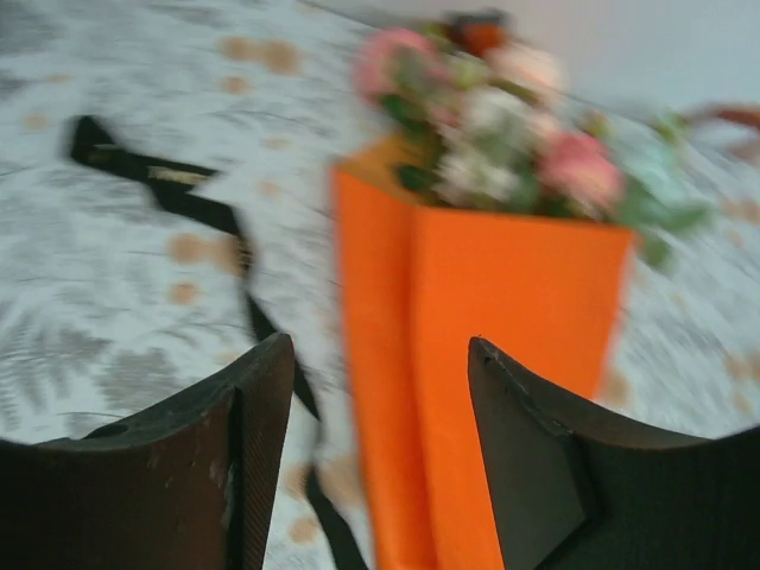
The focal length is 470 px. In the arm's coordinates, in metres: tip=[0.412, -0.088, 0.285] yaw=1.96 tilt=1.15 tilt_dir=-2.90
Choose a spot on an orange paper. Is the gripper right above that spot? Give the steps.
Orange paper: at (436, 278)
Going straight down, the gripper lands at: (290, 384)
Gap right in the picture: about 0.102 m
Gap up in the picture: about 0.080 m
Picture right, in the arm's axes = (cos(yaw), sin(yaw)) = (cos(1.96), sin(1.96)) = (-0.379, 0.925)
Picture up, in the arm's axes = (-sin(yaw), cos(yaw)) = (-0.925, -0.379)
Move = gap right * picture right + gap up * picture up = 0.102 * (-0.379, 0.925) + 0.080 * (-0.925, -0.379) = (-0.113, 0.064) m
Goal = tip + move = (0.412, -0.088) + (-0.113, 0.064) = (0.299, -0.024) m
Length of the move = sqrt((-0.113)^2 + 0.064^2) = 0.130 m
Lined up (within 0.02 m)? 0.130 >= 0.02, so no
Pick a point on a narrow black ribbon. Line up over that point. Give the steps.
Narrow black ribbon: at (170, 181)
Going straight down, the gripper lands at: (290, 384)
Gap right in the picture: about -0.114 m
Gap up in the picture: about 0.172 m
Picture right, in the arm's axes = (cos(yaw), sin(yaw)) = (cos(1.96), sin(1.96)) = (-0.379, 0.925)
Picture up, in the arm's axes = (-sin(yaw), cos(yaw)) = (-0.925, -0.379)
Move = gap right * picture right + gap up * picture up = -0.114 * (-0.379, 0.925) + 0.172 * (-0.925, -0.379) = (-0.116, -0.171) m
Goal = tip + move = (0.412, -0.088) + (-0.116, -0.171) = (0.296, -0.259) m
Length of the move = sqrt((-0.116)^2 + (-0.171)^2) = 0.207 m
Lined up before the move (within 0.02 m)? 0.207 >= 0.02, so no
